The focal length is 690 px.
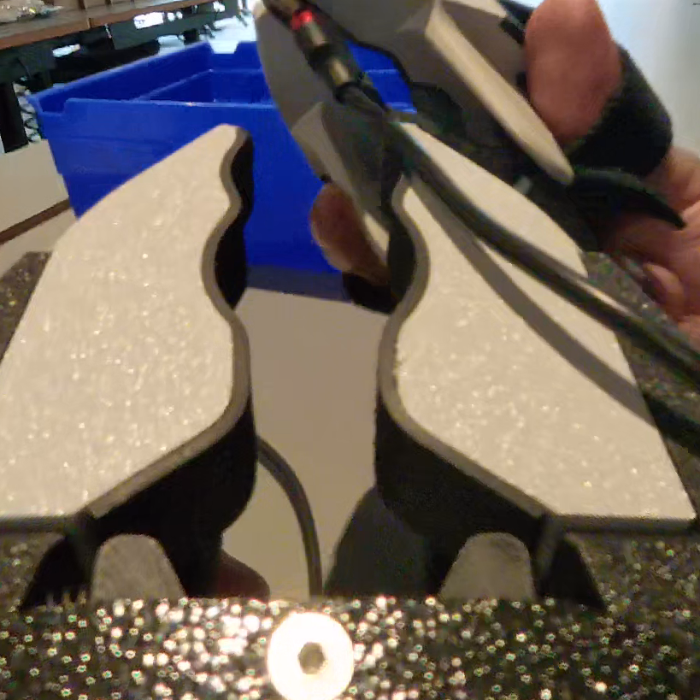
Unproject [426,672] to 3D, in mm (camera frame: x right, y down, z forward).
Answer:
(5, 22, 56)

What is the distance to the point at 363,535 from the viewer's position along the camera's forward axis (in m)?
0.246

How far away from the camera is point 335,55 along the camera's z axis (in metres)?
0.130

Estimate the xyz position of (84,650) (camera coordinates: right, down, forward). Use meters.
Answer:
(-0.020, 0.021, 0.056)

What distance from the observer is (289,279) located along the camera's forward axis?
39.3 cm

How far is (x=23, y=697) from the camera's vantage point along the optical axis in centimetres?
5.4

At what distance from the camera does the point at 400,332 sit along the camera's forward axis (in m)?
0.085

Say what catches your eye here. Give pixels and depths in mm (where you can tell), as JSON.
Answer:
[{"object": "blue bin", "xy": [155, 138]}, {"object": "black USB plug", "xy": [320, 49], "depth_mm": 130}]

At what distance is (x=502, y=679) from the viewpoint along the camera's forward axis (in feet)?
0.185

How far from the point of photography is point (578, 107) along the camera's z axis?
0.505ft

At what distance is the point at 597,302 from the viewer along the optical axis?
89mm
